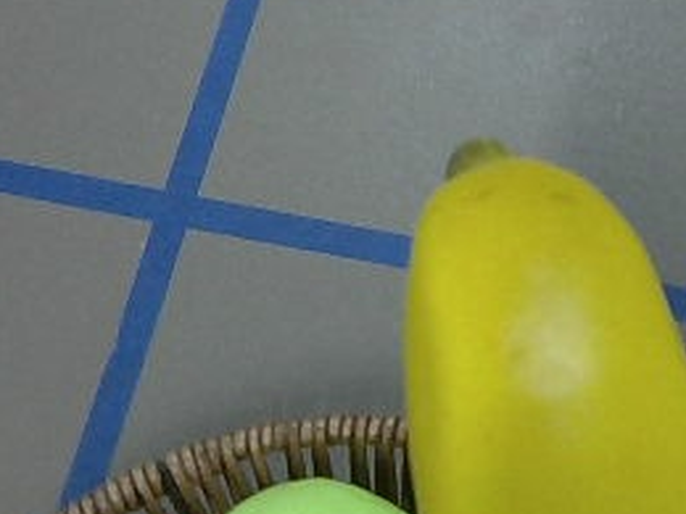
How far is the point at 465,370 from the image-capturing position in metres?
0.144

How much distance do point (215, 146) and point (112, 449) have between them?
93mm

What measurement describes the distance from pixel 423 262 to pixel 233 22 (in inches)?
9.47

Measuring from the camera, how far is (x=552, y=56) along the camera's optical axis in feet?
1.213

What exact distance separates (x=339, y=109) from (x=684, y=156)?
10.5 centimetres

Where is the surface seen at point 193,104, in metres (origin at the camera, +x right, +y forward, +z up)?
(-0.045, 0.378, 0.047)

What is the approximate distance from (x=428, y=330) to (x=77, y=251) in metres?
0.229

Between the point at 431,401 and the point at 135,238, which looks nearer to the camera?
the point at 431,401

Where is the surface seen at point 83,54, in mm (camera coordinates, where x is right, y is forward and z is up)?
(-79, 388, 63)

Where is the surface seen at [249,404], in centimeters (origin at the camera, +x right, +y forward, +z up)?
(-2.5, 34.5, -4.1)

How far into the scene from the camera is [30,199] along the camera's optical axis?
1.224 ft

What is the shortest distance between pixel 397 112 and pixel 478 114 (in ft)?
0.081

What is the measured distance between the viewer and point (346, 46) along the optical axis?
1.243ft

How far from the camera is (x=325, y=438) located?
0.305 m

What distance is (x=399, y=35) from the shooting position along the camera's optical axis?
0.378 meters

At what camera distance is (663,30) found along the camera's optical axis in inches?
14.52

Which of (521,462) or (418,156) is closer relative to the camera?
(521,462)

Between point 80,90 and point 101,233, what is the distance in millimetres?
48

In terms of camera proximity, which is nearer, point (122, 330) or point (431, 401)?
point (431, 401)

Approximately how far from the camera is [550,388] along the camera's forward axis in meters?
0.137

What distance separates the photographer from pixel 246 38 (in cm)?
38.4
